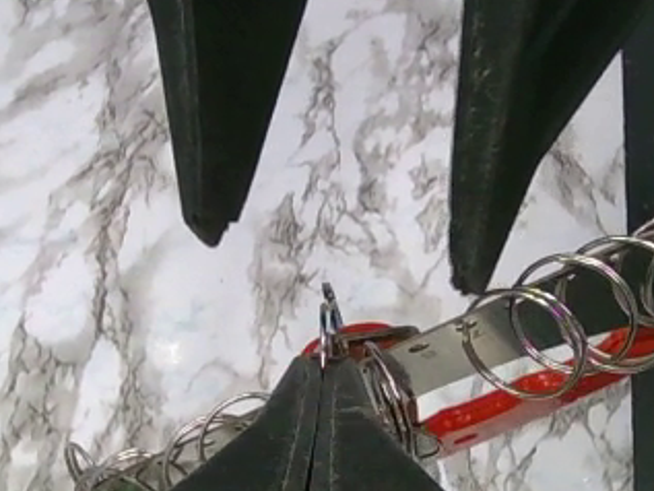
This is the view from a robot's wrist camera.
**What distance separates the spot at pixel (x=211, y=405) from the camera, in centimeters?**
44.4 cm.

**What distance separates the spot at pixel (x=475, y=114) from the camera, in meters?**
0.125 m.

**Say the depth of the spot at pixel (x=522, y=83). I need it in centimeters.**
12.5 cm.

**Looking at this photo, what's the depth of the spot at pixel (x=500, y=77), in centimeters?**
12.2 cm.

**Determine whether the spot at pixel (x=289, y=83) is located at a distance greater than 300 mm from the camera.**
Yes.

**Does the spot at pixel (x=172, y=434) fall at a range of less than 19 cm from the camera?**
No.

